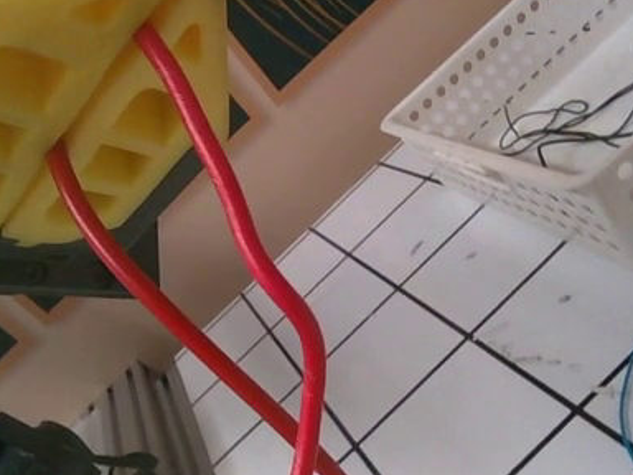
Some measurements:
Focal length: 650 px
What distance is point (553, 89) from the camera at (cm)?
56.8 centimeters.
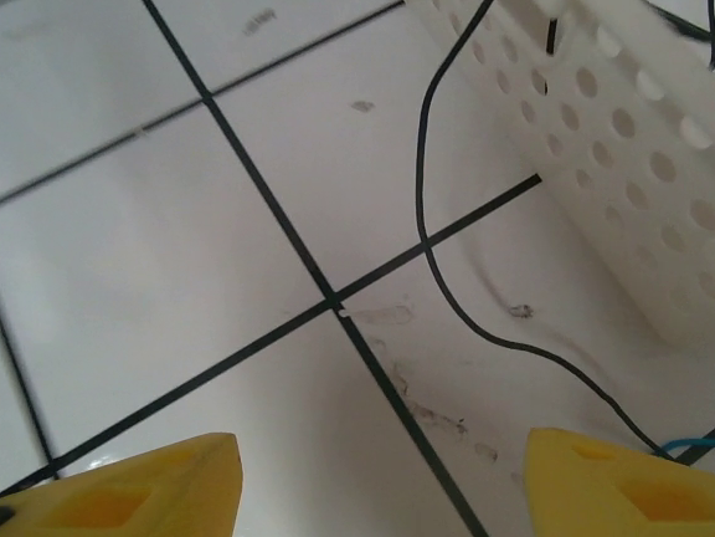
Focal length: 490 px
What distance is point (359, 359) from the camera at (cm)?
15.8 centimeters.
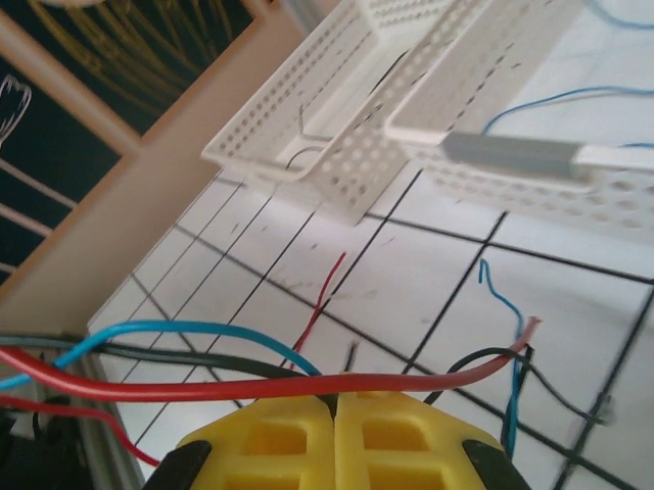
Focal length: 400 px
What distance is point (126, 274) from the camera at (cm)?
69.2 centimeters.
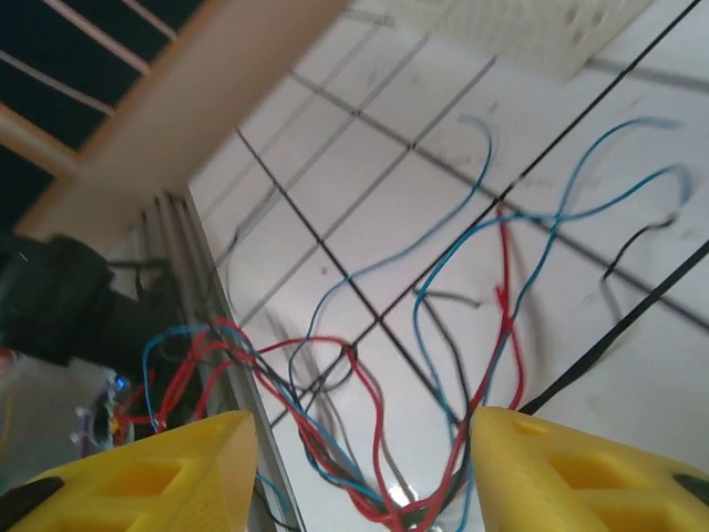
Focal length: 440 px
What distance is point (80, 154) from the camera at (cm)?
57.3 centimeters.
